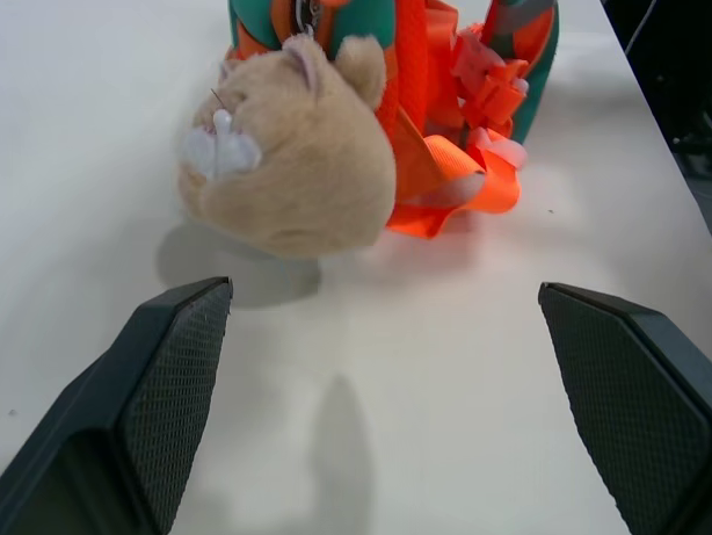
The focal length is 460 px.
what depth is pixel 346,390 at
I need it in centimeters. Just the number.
21.8
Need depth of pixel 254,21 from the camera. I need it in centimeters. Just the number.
18.9
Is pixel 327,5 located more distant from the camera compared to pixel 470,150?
No.
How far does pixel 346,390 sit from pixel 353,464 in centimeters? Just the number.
3.4
